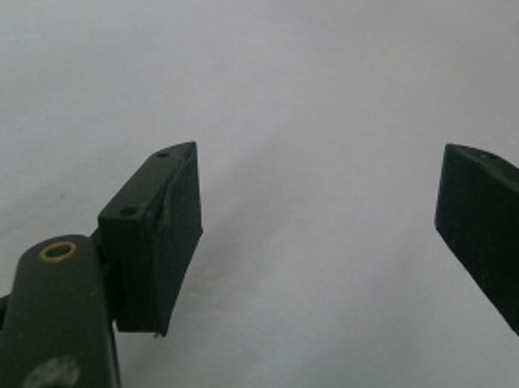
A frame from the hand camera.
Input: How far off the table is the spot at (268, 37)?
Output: 0 inches.
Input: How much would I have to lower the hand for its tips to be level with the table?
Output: 2 inches.
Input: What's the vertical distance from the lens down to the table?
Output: 5 inches.
